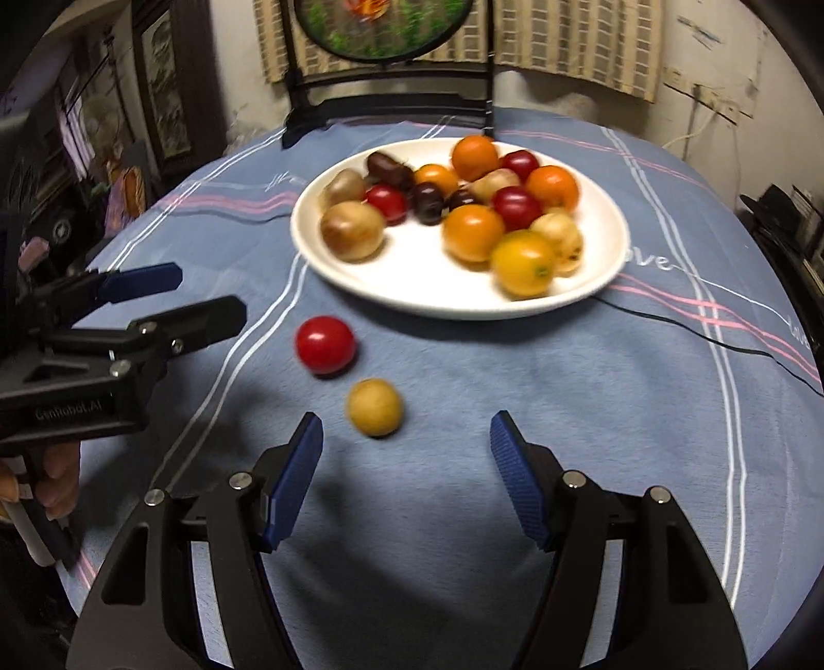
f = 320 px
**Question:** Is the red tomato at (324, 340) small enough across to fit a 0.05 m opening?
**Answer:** yes

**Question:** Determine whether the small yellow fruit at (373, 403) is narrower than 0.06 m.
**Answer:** yes

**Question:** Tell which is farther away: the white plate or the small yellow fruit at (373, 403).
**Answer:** white plate

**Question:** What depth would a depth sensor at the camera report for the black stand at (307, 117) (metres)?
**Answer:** 0.463

